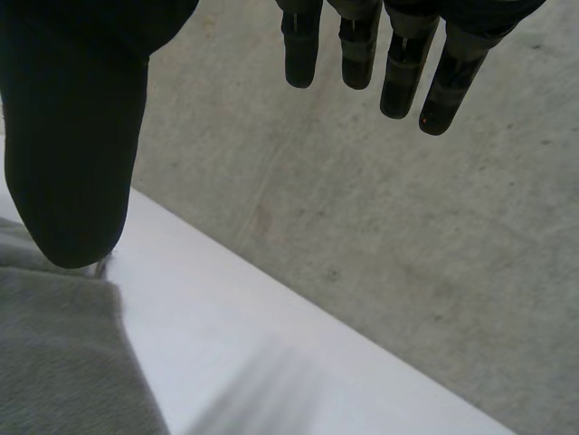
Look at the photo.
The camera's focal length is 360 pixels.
How far does the spot at pixel (192, 367) sit from the spot at pixel (422, 151), in cm? Digits only. -> 49.5
Find the distance between the spot at pixel (422, 151) and the camera. (in cm) Digits only. -> 61.8
is the spot at pixel (532, 152) nearer to camera compared to the spot at pixel (99, 362)
Yes or no? -> No
Let me check the distance from the spot at pixel (326, 236) to the spot at pixel (523, 46). (in cm) Digits only. -> 44.7
What is the distance between the camera and the spot at pixel (326, 236), in cm? Digits only. -> 69.4
Given the spot at pixel (523, 46) and the spot at pixel (192, 367), return the one closer to the camera. -> spot at pixel (192, 367)
Depth estimate for the spot at pixel (518, 175), please. (in cm) Digits only. -> 57.2
